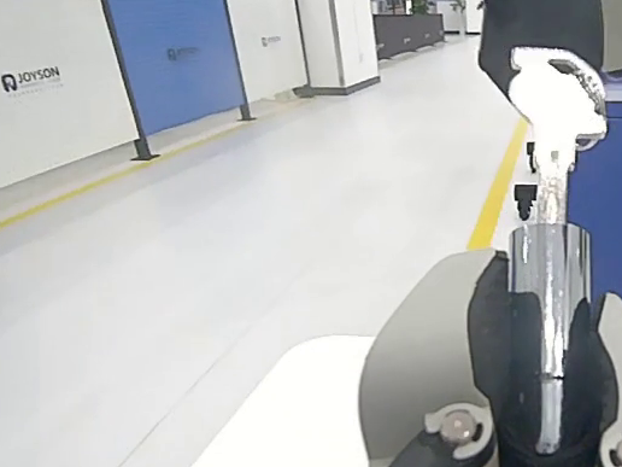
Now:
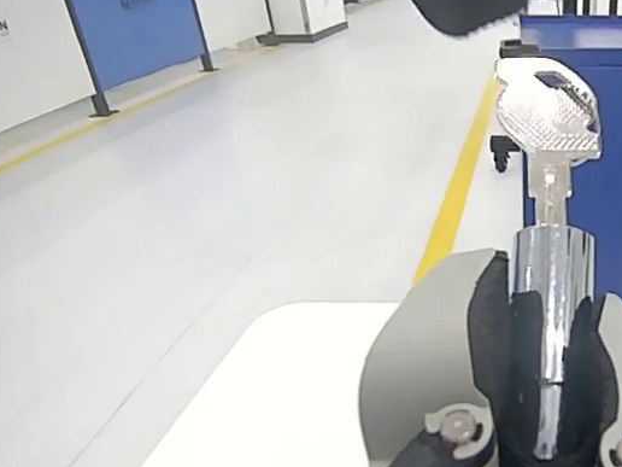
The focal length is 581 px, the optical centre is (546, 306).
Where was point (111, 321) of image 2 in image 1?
[140, 355]
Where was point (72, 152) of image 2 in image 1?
[114, 192]
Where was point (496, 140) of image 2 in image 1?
[520, 189]
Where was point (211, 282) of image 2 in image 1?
[239, 320]
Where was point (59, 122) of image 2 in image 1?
[102, 164]
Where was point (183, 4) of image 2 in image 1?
[226, 56]
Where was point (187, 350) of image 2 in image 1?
[212, 385]
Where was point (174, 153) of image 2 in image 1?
[209, 196]
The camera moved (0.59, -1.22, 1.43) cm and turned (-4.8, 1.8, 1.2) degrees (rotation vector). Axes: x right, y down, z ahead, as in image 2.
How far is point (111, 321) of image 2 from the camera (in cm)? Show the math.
Match in image 1: (140, 355)
Lens distortion: too large to triangulate
Depth by eye ≈ 166.4 cm
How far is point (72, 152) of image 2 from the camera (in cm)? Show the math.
Match in image 1: (114, 192)
Lens distortion: too large to triangulate
Depth by eye ≈ 297.7 cm
